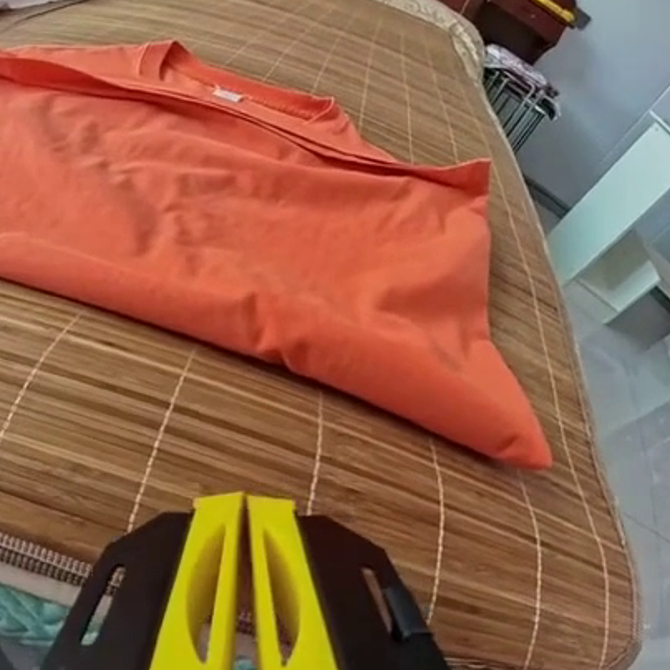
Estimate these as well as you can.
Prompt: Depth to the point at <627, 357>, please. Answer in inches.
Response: Approximately 71.7 in.

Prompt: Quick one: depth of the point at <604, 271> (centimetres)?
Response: Approximately 169.7 cm.

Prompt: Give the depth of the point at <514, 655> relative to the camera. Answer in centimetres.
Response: Approximately 17.3 cm.

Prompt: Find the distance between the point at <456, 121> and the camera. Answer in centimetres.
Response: Approximately 71.6 cm.

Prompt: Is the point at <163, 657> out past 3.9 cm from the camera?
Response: Yes.

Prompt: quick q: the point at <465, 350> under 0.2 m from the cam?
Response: No.

